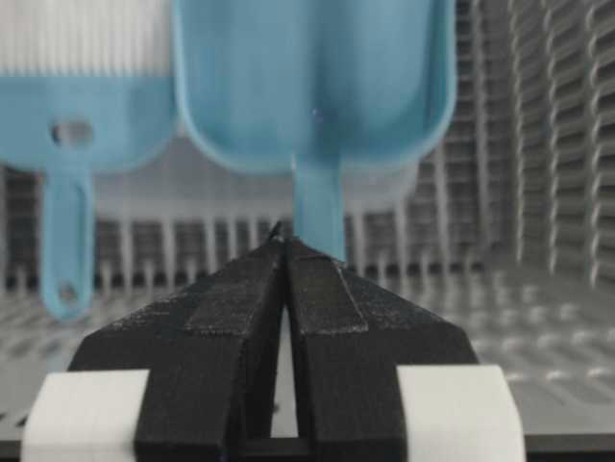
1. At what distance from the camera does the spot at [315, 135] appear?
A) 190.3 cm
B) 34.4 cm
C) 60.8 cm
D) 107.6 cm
B
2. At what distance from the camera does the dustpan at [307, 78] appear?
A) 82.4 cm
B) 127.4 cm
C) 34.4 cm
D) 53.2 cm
C
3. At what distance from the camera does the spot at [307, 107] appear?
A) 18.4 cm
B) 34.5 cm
B
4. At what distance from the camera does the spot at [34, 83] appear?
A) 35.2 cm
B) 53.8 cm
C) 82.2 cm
A
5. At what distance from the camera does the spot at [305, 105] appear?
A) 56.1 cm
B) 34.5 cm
B
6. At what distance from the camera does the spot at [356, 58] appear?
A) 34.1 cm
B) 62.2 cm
A
